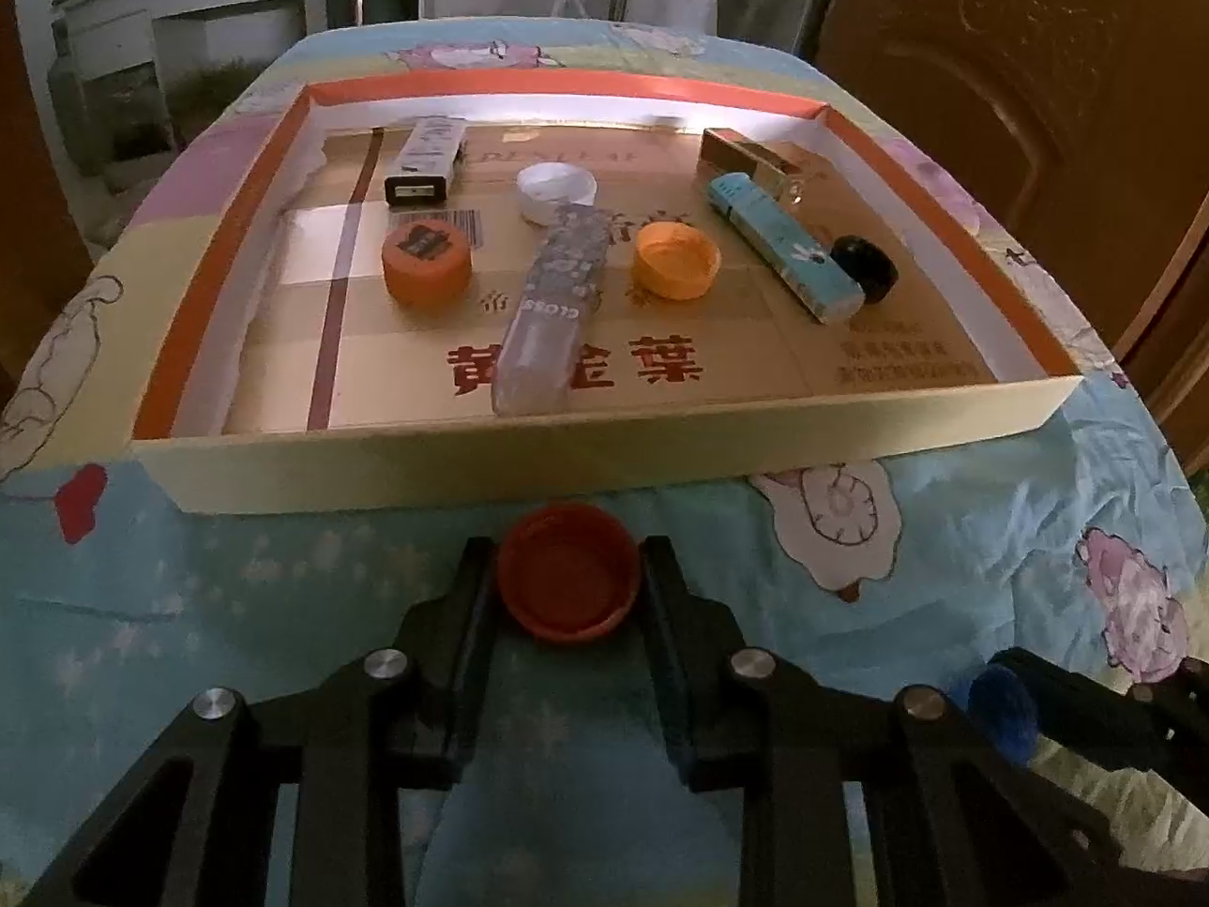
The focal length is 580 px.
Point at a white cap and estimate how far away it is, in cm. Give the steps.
Position in the image: (549, 183)
Edges: (517, 194), (596, 194)
Span in pixels = 596 - 517 = 79 px
True span ≈ 3.0 cm
Depth = focal length · true span / span in pixels = 580 · 3.0 / 79 = 22.0 cm
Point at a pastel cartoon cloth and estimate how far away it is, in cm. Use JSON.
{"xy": [96, 607], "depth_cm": 10.3}
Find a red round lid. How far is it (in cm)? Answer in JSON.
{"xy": [569, 564], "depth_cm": 12.0}
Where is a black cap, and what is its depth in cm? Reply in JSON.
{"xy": [861, 259], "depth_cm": 20.9}
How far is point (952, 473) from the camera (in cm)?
15.9
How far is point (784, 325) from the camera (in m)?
0.195
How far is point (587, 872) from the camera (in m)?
0.087
